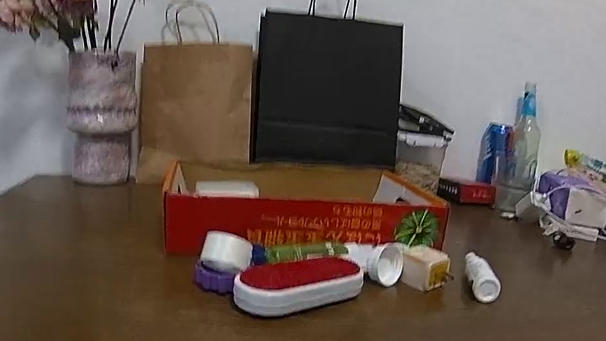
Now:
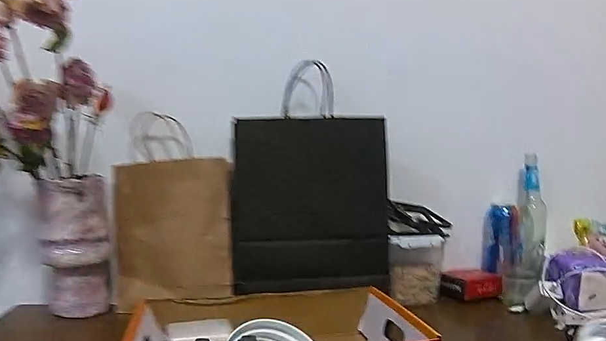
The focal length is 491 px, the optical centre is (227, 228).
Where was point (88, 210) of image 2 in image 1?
[120, 81]
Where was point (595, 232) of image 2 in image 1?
[584, 165]
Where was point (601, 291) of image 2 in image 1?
[586, 208]
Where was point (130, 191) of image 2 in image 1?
[158, 69]
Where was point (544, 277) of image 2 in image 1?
[535, 190]
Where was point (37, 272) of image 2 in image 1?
[57, 144]
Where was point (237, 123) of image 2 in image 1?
[266, 15]
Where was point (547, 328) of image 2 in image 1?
[535, 234]
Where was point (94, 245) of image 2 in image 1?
[123, 114]
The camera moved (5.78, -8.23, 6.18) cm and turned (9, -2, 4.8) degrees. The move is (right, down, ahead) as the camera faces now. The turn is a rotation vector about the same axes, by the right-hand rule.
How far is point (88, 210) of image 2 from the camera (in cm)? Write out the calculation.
In image 1: (120, 81)
Lens distortion: too large to triangulate
Depth: about 80.1 cm
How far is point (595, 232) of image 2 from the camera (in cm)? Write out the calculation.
In image 1: (584, 165)
Lens distortion: too large to triangulate
Depth: about 81.9 cm
